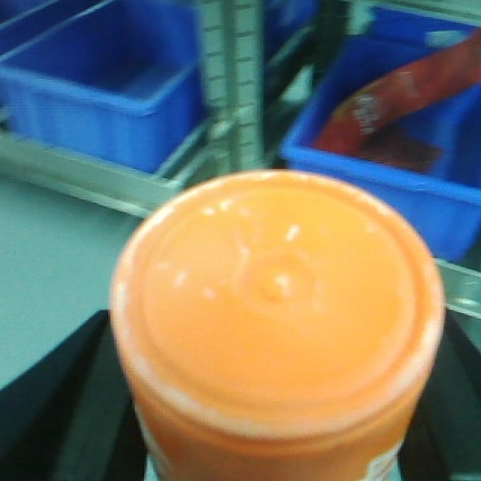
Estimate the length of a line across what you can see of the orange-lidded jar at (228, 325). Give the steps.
Actual span ≈ 5.1 cm
Edges: (112, 325), (443, 325)
Apparent span = 443 - 112 = 331 px
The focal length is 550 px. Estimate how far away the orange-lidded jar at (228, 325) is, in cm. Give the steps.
Distance = focal length × actual span / apparent span = 550 × 5.1 / 331 = 8.5 cm
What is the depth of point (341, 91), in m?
1.23
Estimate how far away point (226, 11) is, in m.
0.93
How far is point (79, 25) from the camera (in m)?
1.34
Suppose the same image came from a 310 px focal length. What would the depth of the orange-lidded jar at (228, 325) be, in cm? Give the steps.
Distance = focal length × actual span / apparent span = 310 × 5.1 / 331 = 4.8 cm
